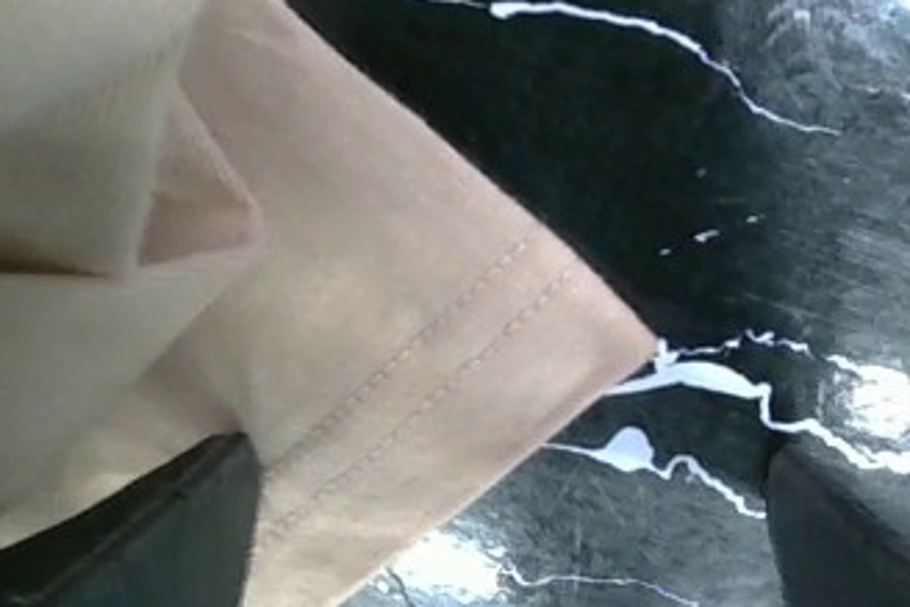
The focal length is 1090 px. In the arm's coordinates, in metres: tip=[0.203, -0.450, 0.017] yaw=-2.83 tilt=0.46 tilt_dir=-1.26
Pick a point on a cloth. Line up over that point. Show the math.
Cloth: at (20, 206)
Going straight down, the gripper lands at: (514, 469)
Error right in the image ≈ -0.050 m
Error up in the image ≈ 0.044 m
Image right, in the arm's axes = (cos(yaw), sin(yaw)) = (cos(-2.83), sin(-2.83)) = (-0.952, -0.307)
Image up, in the arm's axes = (-sin(yaw), cos(yaw)) = (0.307, -0.952)
Move = error right × image right + error up × image up = -0.050 × (-0.952, -0.307) + 0.044 × (0.307, -0.952) = (0.061, -0.027) m
Goal = tip + move = (0.203, -0.450) + (0.061, -0.027) = (0.264, -0.477) m
Distance to move = √(0.061² + (-0.027)²) = 0.067 m
Already lined up (within 0.02 m)? 0.067 ≥ 0.02, so no
